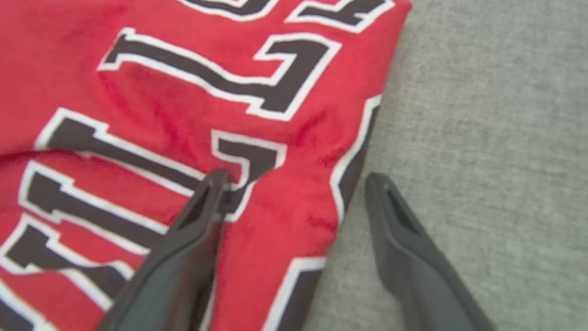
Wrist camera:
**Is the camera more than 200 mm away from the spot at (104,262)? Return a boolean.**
false

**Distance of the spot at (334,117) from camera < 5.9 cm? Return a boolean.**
false

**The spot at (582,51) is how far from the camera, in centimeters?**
about 10.9 cm

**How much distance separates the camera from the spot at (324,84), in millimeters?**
about 97 mm

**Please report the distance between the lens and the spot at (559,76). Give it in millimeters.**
about 105 mm

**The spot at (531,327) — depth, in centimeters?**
about 7.3 cm

